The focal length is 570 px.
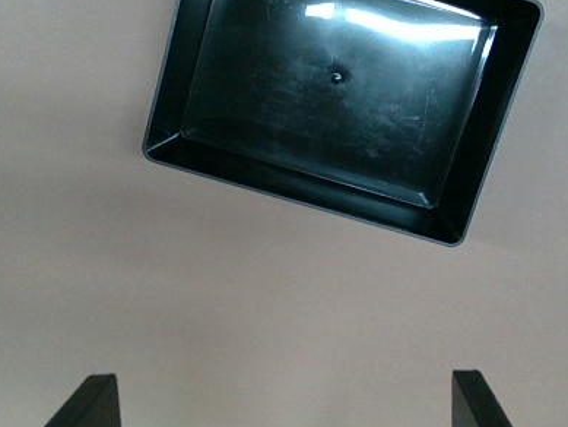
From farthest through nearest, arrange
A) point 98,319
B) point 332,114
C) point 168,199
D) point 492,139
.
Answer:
point 98,319 > point 168,199 > point 332,114 > point 492,139

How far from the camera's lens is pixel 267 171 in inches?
23.87

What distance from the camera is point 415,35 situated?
58.7 cm

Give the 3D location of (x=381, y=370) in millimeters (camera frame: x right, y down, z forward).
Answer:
(120, 190, 692)

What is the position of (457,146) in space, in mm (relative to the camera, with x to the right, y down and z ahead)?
(193, -74, 612)

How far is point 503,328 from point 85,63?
56.6 cm

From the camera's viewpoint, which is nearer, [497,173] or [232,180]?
[232,180]

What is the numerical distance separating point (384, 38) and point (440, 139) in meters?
0.13

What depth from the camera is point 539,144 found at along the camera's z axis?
1.986 feet

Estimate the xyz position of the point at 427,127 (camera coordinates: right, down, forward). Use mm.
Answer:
(159, -95, 613)

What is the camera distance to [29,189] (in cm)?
66.8

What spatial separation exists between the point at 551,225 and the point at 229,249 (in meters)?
0.37

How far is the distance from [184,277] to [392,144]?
0.942 ft

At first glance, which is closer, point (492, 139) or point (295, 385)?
point (492, 139)

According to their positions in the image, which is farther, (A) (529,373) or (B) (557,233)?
(A) (529,373)

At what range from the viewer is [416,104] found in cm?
60.7

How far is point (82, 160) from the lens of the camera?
2.146 ft

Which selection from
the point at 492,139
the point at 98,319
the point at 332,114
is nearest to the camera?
the point at 492,139

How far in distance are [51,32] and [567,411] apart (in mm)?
748

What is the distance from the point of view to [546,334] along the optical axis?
662 mm

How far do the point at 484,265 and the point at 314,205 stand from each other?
0.23 metres

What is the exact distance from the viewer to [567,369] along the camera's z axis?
0.67m

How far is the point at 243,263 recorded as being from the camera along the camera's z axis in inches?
26.41
